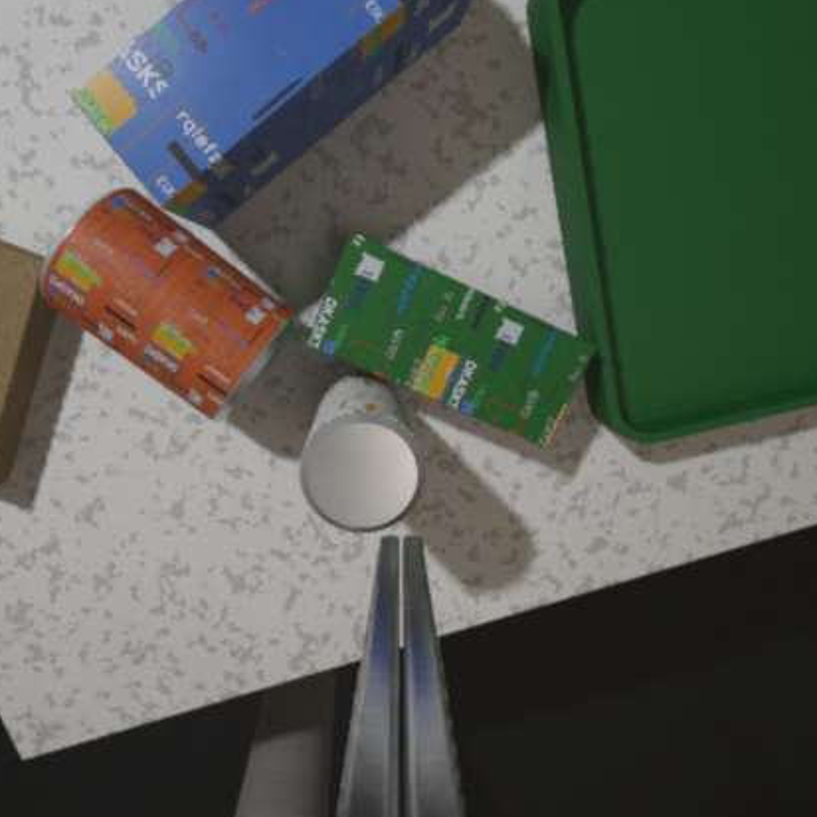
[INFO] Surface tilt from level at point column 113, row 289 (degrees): 6
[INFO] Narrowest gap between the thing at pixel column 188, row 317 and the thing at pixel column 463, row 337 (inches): 0.3
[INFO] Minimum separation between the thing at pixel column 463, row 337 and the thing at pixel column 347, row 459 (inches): 0.2
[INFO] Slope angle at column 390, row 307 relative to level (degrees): 0
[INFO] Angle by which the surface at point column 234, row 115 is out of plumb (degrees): 90
